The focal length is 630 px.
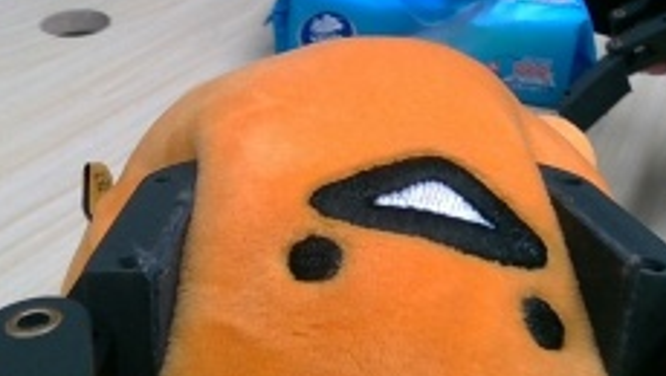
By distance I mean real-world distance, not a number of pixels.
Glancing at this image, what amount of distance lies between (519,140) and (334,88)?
0.03m

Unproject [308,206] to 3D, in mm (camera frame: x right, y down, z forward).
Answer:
(-3, 2, 81)

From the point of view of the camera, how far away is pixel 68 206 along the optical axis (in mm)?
296

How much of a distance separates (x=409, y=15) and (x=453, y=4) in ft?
0.09

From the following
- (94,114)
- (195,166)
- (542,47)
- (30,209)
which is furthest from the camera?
(542,47)

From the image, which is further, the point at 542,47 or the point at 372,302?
the point at 542,47

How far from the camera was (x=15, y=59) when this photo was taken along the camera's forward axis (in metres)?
0.40

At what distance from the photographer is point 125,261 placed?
2.88 inches

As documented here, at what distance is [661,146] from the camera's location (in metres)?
0.39

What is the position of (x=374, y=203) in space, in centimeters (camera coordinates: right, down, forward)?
(0.5, 0.2, 8.1)

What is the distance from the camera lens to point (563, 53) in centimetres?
38.3

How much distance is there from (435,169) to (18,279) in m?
0.23

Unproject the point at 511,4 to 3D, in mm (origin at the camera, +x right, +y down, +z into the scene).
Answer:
(107, -111, 379)

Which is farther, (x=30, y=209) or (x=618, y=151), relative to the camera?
(x=618, y=151)

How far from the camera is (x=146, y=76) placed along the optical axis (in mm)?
397

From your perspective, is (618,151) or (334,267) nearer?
(334,267)

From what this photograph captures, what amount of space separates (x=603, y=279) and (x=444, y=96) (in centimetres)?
3.4

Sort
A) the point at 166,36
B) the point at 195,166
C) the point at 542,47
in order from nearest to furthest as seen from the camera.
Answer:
the point at 195,166 → the point at 542,47 → the point at 166,36

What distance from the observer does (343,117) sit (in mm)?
92

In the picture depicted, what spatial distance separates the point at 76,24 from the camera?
1.468 ft

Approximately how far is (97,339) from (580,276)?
6.0cm

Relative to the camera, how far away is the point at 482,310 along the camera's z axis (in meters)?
0.07
